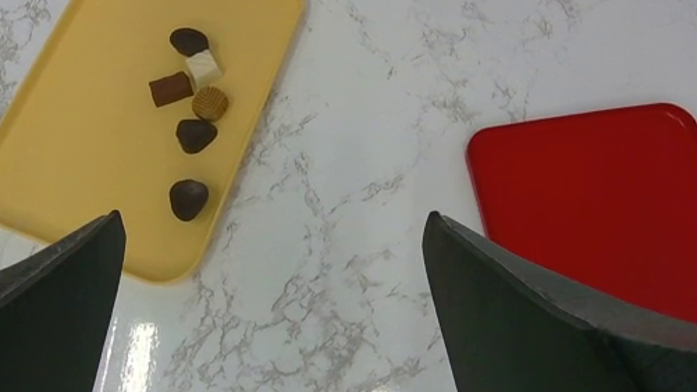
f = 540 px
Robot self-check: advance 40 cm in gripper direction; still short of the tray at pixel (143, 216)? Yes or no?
No.

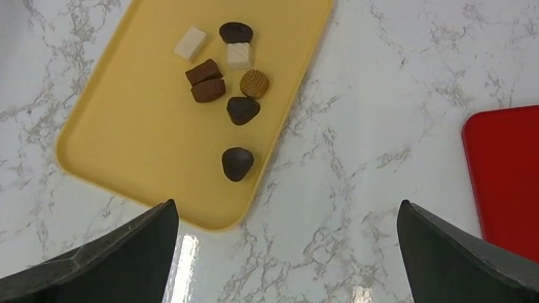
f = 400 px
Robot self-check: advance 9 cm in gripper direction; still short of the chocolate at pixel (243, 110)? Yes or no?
Yes.

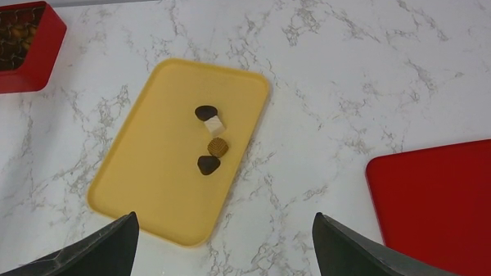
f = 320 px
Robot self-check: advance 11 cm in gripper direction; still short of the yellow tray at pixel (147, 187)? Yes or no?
Yes.

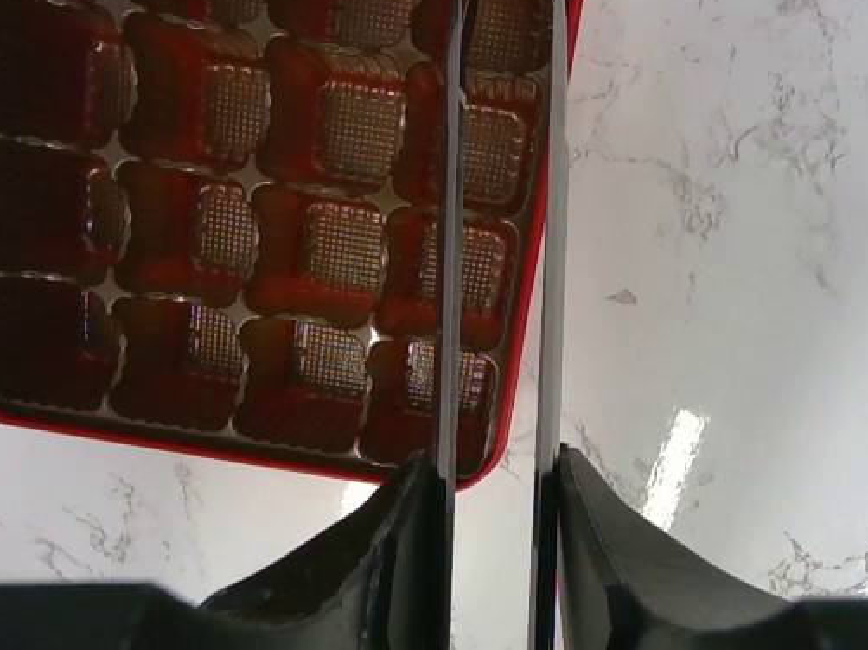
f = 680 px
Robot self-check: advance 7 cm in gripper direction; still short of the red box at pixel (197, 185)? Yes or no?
Yes.

